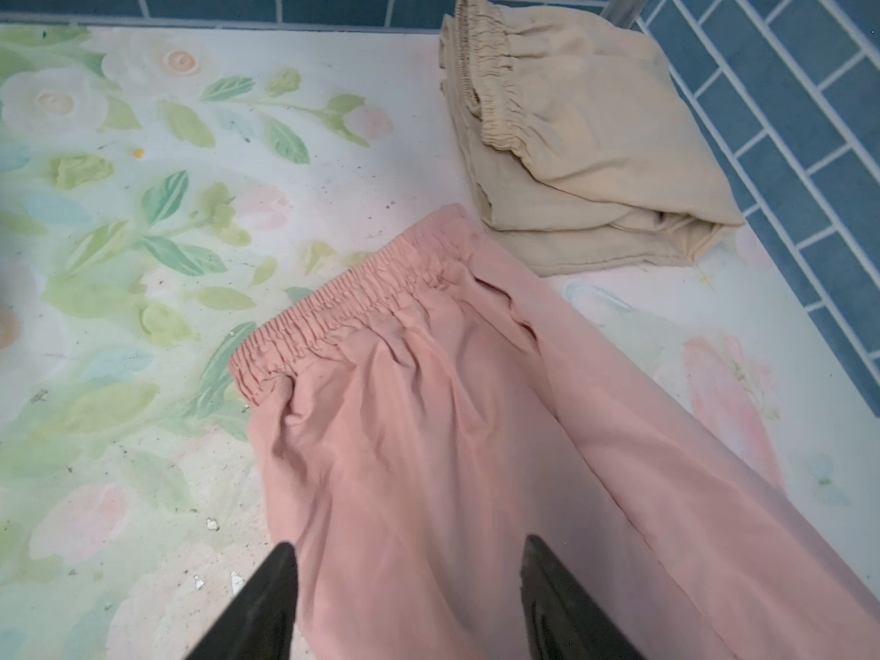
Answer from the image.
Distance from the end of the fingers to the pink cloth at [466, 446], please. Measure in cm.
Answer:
12.7 cm
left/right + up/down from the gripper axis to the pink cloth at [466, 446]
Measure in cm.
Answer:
3.9 cm right, 6.0 cm down
